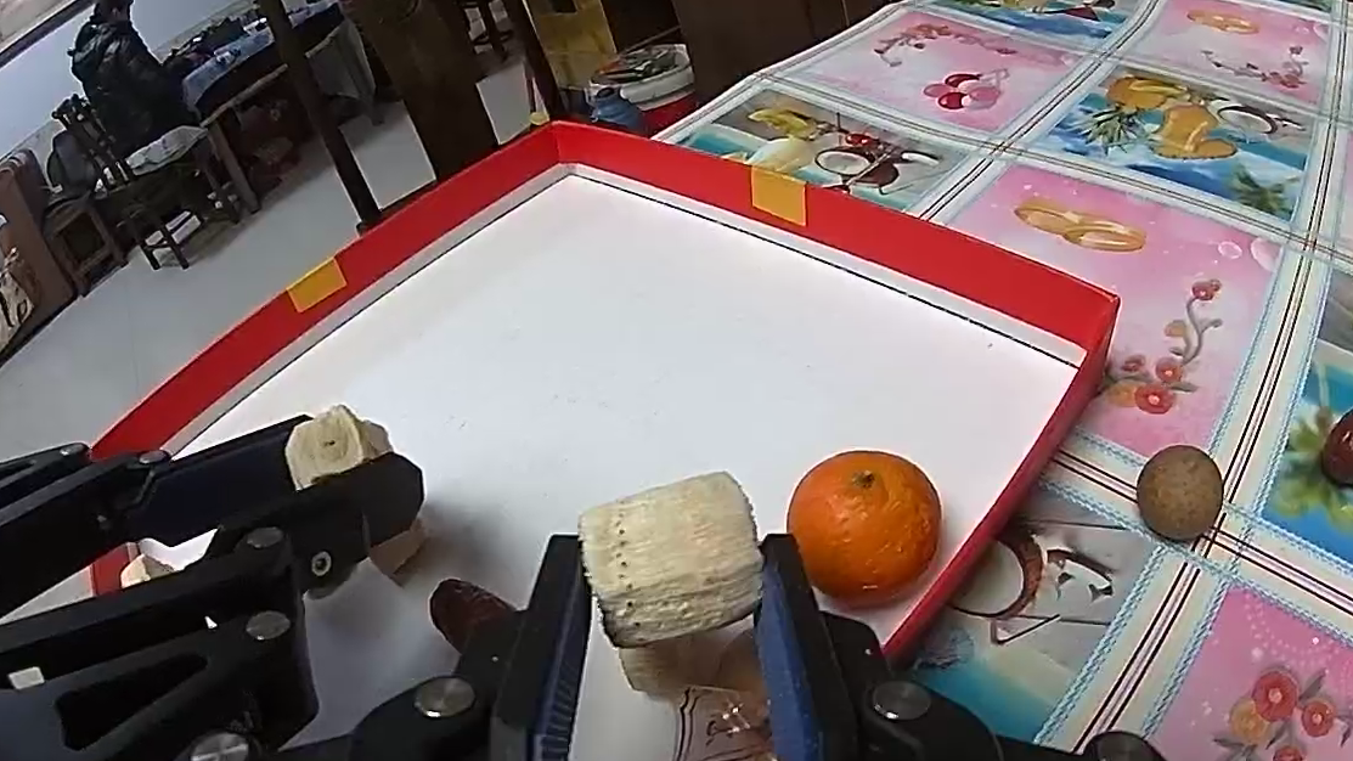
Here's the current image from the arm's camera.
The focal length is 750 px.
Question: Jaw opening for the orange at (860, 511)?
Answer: Measured across, the orange at (860, 511) comes to 32 millimeters.

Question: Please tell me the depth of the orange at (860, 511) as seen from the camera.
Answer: Measured from the camera, the orange at (860, 511) is 143 millimeters away.

